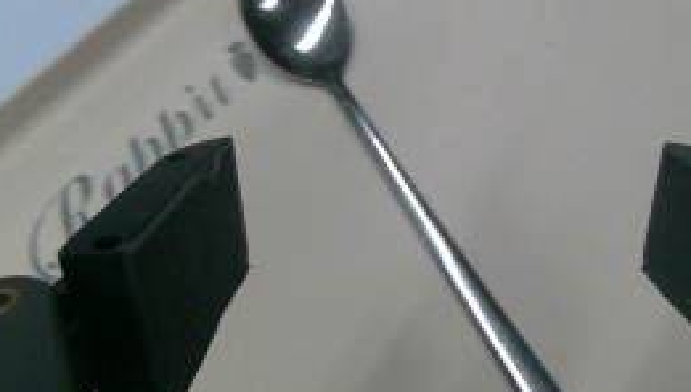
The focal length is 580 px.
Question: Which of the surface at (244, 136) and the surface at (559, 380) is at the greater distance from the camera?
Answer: surface at (244, 136)

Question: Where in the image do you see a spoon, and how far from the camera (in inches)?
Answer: (403, 184), 7.1 inches

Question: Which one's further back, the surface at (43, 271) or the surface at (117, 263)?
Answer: surface at (43, 271)

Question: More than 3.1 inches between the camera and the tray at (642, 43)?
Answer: Yes.

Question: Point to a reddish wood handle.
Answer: No reddish wood handle visible.

